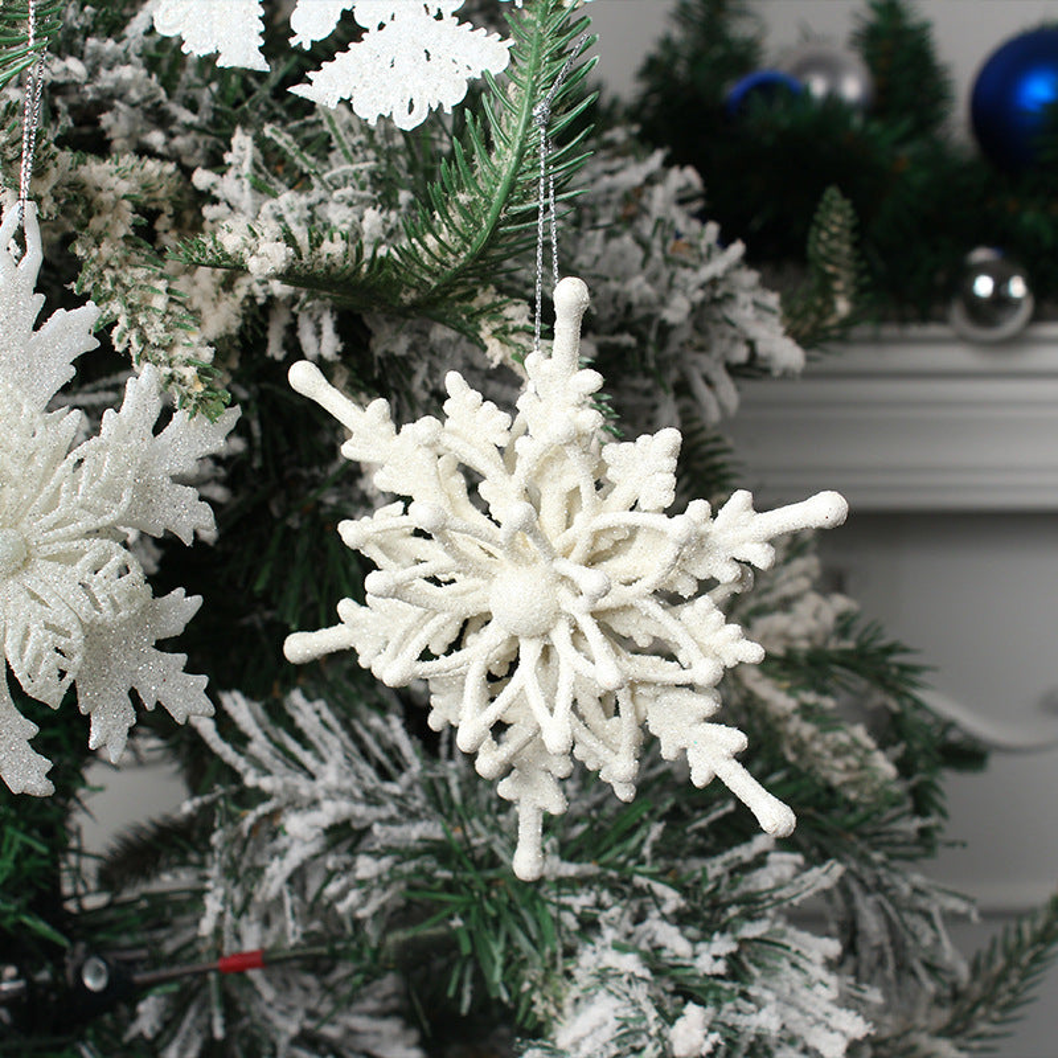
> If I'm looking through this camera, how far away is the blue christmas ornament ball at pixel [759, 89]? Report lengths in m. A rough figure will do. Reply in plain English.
Measured from the camera, the blue christmas ornament ball at pixel [759, 89] is 1.05 meters away.
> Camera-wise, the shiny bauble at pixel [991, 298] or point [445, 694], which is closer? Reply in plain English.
Between the shiny bauble at pixel [991, 298] and point [445, 694], the one closer to the camera is point [445, 694].
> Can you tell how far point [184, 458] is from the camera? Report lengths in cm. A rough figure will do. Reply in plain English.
The z-distance from the camera to point [184, 458] is 67 centimeters.
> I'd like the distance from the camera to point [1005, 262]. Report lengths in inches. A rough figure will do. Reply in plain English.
The estimated depth of point [1005, 262] from the camera is 43 inches.
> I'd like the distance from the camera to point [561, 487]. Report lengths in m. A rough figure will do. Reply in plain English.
Point [561, 487] has a depth from the camera of 0.65 meters.
